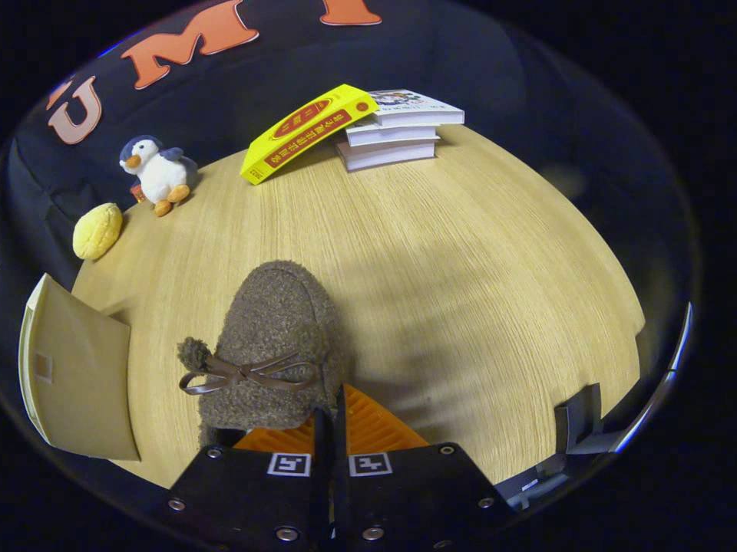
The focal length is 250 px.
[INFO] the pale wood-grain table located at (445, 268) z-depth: 24.2 centimetres
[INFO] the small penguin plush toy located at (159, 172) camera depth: 34.1 centimetres
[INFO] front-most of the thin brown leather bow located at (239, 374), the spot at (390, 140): the thin brown leather bow located at (239, 374)
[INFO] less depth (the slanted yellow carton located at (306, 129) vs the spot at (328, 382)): the spot at (328, 382)
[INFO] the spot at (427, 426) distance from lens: 16.3 centimetres
